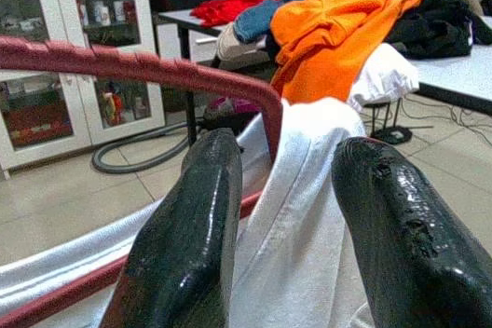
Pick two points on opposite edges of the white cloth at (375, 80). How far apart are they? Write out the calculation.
True span ≈ 7.3 cm
Opposite edges: (363, 69), (397, 99)
Apparent span = √((397 − 363)² + (99 − 69)²) = 45 px
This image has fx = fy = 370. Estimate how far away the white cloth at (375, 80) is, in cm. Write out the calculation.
Depth = focal length × true span ÷ apparent span = 370 × 7.3 ÷ 45 = 60.0 cm
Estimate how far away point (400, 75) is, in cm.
57.8
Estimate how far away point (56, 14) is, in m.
1.434
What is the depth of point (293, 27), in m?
0.693
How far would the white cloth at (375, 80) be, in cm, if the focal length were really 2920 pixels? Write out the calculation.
Depth = focal length × true span ÷ apparent span = 2920 × 7.3 ÷ 45 = 473.7 cm
